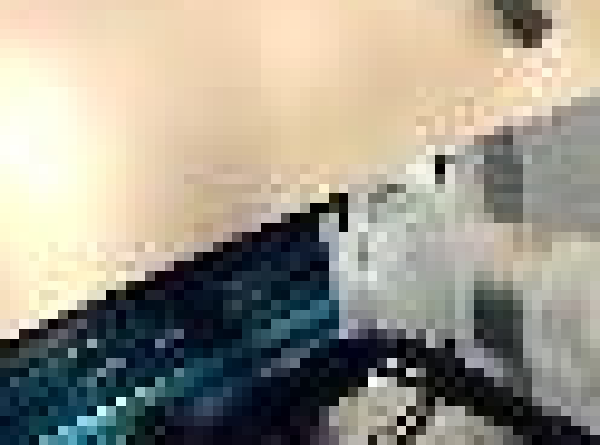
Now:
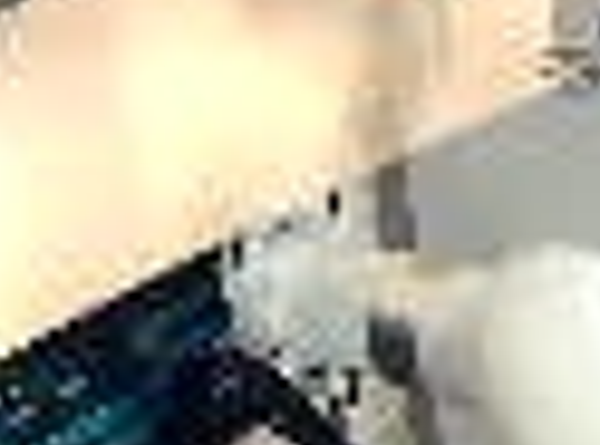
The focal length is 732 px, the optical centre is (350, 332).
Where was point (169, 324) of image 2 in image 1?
[268, 281]
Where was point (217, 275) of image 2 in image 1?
[321, 233]
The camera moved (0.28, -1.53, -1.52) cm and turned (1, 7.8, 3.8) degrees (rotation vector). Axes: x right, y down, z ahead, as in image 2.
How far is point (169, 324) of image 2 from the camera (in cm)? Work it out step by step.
Same point in image 1: (268, 281)
Lens distortion: small
With the camera's turn undone = (268, 281) rotated by (-1, -7.8, -3.8) degrees = (162, 302)
Disparity in y = 302 - 324 = -22 px
Pixels from centre = 302 - 332 = -30 px
Depth = (focal length · move down - pixels from centre · move ahead) / disparity = (732 · (-1.53) - (-30) · (-1.52)) / (-22) = (-1119.96 - 45.6) / (-22) = -1165.56 / (-22) = 53.0 cm
